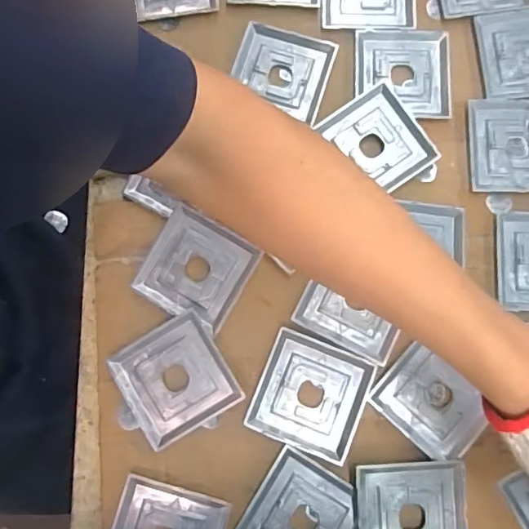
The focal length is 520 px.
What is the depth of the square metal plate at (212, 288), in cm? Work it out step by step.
Opposite edges: (222, 227), (172, 315)
Actual span ≈ 9.2 cm
Span in the image = √((222 − 172)² + (315 − 227)²) = 101 px
Distance = focal length × actual span / span in the image = 520 × 9.2 / 101 = 47.4 cm
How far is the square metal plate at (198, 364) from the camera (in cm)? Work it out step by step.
Opposite edges: (127, 405), (219, 350)
Actual span ≈ 9.4 cm
Span in the image = √((219 − 127)² + (405 − 350)²) = 107 px
Distance = focal length × actual span / span in the image = 520 × 9.4 / 107 = 45.7 cm
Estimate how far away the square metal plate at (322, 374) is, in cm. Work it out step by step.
Opposite edges: (260, 377), (360, 418)
Actual span ≈ 9.5 cm
Span in the image = √((360 − 260)² + (418 − 377)²) = 108 px
Distance = focal length × actual span / span in the image = 520 × 9.5 / 108 = 45.7 cm
